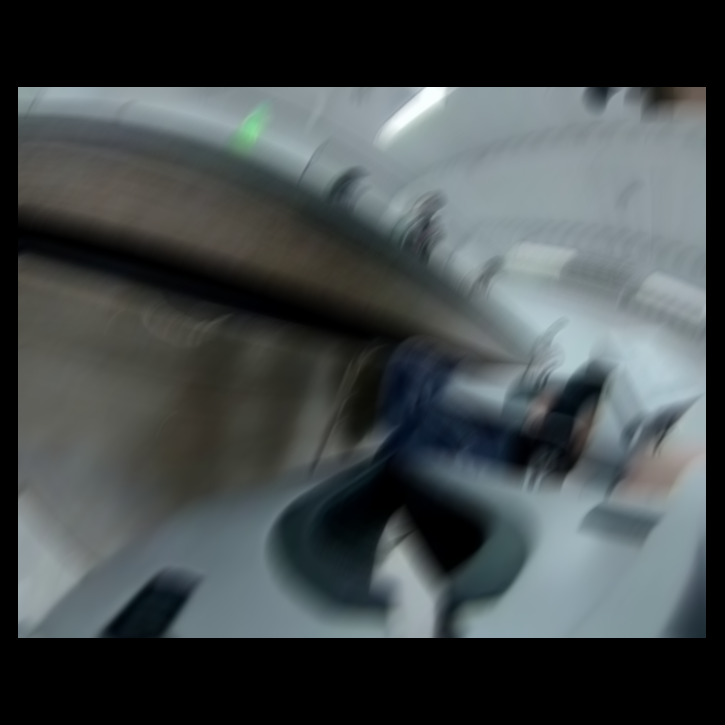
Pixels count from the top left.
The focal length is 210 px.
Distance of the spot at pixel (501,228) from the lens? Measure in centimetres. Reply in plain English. 320 cm, roughly.
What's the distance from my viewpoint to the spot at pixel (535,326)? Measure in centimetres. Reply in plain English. 369 cm.
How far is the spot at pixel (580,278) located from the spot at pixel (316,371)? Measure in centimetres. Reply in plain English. Best guess: 486 cm.
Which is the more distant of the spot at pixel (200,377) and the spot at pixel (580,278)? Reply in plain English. I'd go with the spot at pixel (580,278).
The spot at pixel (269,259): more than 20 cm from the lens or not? No.
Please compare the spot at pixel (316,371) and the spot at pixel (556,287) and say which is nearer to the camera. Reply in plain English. the spot at pixel (316,371)
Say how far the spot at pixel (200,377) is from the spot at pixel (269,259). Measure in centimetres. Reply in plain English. Roughly 9 cm.
